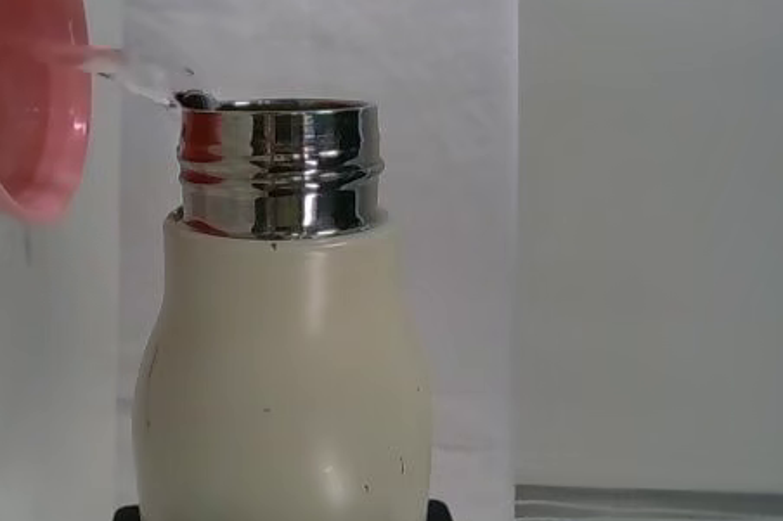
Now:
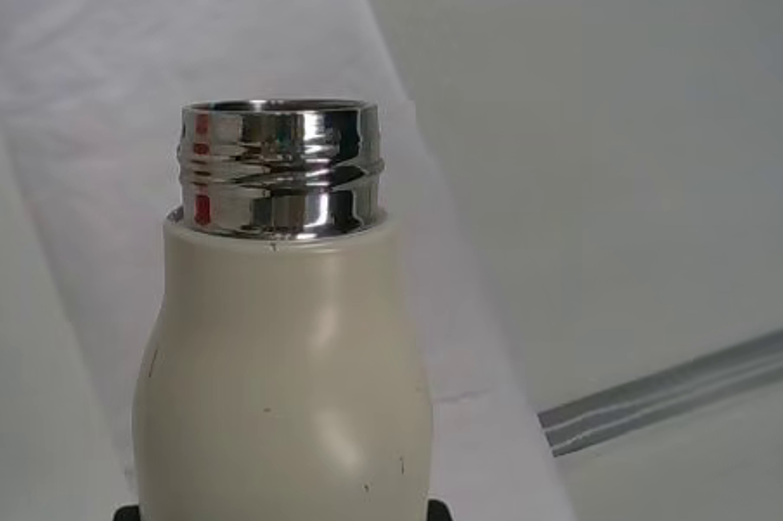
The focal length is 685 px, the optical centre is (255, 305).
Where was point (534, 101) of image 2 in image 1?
[610, 194]
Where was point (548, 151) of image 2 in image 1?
[603, 246]
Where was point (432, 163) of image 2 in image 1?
[517, 219]
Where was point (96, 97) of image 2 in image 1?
[221, 24]
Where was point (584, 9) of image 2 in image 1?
[690, 127]
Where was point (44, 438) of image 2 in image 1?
[71, 343]
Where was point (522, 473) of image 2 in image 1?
out of view
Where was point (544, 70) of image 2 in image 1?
[631, 169]
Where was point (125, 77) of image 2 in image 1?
[258, 15]
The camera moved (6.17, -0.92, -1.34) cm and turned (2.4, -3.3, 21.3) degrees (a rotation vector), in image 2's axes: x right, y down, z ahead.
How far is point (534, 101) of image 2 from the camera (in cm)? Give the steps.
Match in image 1: (610, 194)
Lens distortion: small
Corrected for the turn = (610, 194) rotated by (-2.4, 3.3, -21.3) degrees = (595, 89)
Disparity in x = 595 - 534 = 61 px
Pixels from centre = 595 - 255 = 340 px
Depth = (focal length * move right - pixels from centre * move ahead) / disparity = (685 * 6.17 - 340 * (-1.34)) / 61 = (4226.45 - (-455.6)) / 61 = 4682.05 / 61 = 76.8 cm
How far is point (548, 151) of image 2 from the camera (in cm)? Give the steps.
Match in image 1: (603, 246)
Lens distortion: small
Corrected for the turn = (603, 246) rotated by (-2.4, 3.3, -21.3) degrees = (609, 140)
Disparity in x = 609 - 548 = 61 px
Pixels from centre = 609 - 255 = 354 px
Depth = (focal length * move right - pixels from centre * move ahead) / disparity = (685 * 6.17 - 354 * (-1.34)) / 61 = (4226.45 - (-474.36)) / 61 = 4700.81 / 61 = 77.1 cm
